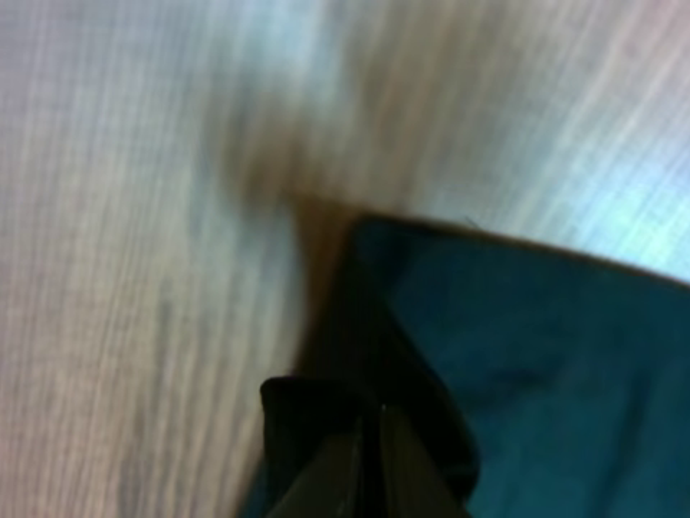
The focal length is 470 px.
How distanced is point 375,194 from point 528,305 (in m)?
0.08

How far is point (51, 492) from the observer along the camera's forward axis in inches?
9.40

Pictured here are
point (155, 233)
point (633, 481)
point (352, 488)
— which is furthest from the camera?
point (633, 481)

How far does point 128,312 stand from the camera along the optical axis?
19.9cm

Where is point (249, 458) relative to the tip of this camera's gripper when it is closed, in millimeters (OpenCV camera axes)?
(-51, 62, 134)

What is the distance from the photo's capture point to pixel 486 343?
201 millimetres

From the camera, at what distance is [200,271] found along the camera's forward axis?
0.19 meters

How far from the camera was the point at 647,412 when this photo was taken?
0.703ft

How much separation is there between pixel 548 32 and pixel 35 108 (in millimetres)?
181

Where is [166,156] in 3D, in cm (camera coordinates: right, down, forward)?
(-6.5, -3.8, 17.4)

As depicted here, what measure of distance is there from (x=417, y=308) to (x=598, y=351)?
0.09 meters

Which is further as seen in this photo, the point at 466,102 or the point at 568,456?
the point at 568,456

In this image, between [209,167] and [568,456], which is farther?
[568,456]

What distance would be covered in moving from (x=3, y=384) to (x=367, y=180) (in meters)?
0.18

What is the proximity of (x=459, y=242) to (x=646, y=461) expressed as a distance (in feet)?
0.52

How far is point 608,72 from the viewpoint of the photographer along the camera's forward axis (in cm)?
16.0

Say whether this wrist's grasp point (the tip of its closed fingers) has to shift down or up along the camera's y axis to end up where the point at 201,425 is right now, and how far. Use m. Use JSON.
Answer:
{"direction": "down", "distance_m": 0.043}

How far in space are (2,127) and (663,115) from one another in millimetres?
240

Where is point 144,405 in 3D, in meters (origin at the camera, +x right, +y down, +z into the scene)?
(-0.091, 0.067, 0.217)

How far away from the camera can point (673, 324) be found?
0.645 ft

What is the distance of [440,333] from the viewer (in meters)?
0.20

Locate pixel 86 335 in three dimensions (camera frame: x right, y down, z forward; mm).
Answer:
(-110, 33, 204)

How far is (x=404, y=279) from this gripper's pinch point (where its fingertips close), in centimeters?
10.1

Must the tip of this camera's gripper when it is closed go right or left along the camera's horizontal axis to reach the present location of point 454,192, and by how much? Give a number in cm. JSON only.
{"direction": "right", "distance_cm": 3.7}

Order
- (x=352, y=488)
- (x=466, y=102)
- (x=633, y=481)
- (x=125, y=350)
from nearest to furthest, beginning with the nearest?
(x=352, y=488) < (x=466, y=102) < (x=125, y=350) < (x=633, y=481)

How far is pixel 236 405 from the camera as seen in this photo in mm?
216
